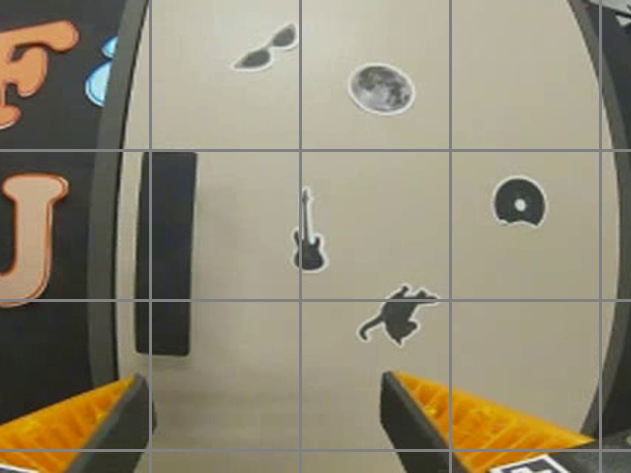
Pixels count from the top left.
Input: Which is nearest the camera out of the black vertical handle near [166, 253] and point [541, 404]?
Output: the black vertical handle near [166, 253]
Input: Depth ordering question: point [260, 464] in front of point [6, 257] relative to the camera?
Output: yes
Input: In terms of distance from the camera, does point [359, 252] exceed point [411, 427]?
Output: yes
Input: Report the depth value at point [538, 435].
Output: 4.1 inches
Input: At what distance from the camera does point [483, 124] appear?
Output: 13.0 inches
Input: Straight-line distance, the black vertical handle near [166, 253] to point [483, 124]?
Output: 9.8 inches
